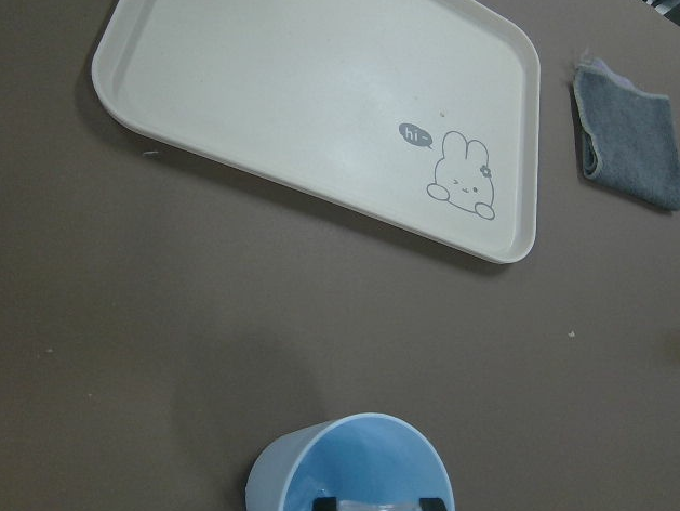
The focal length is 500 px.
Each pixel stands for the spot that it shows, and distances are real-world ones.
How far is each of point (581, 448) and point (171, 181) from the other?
1.061 ft

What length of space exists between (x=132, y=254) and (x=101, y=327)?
0.130ft

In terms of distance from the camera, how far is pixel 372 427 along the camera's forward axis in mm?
219

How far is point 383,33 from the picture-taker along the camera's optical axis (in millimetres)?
377

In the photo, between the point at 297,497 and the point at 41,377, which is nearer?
the point at 41,377

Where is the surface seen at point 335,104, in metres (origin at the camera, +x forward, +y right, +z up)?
(0.341, -0.003, 0.102)

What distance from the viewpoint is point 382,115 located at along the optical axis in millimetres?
355

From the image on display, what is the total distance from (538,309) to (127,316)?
0.913ft

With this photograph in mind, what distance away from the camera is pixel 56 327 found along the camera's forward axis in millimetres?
238

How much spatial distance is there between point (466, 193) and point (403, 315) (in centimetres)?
11.0

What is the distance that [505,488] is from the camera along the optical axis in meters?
0.315

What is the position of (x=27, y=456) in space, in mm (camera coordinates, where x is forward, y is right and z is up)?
(219, -137, -88)

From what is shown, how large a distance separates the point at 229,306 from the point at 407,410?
123 millimetres

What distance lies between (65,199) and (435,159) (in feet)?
0.783

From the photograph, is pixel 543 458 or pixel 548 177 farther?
pixel 548 177

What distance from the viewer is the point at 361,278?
0.313 meters

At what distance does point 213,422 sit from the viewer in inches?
10.02

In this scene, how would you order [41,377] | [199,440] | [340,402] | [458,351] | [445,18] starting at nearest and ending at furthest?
[41,377], [199,440], [340,402], [458,351], [445,18]

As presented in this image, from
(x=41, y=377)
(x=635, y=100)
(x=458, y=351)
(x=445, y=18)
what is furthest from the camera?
(x=635, y=100)

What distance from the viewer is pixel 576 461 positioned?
344 mm

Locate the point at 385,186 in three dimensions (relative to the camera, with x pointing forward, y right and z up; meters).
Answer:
(0.339, 0.031, 0.046)

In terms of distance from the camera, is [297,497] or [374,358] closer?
[297,497]

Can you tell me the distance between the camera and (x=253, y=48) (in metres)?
0.326
